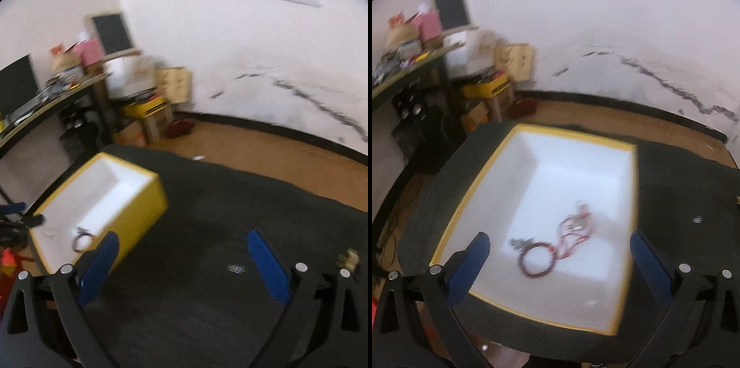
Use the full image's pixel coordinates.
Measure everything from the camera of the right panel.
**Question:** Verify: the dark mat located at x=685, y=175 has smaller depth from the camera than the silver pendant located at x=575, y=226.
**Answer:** No.

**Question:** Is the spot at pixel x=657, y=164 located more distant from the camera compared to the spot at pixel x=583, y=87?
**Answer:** No.

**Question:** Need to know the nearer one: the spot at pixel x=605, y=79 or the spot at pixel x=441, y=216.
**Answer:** The spot at pixel x=441, y=216.

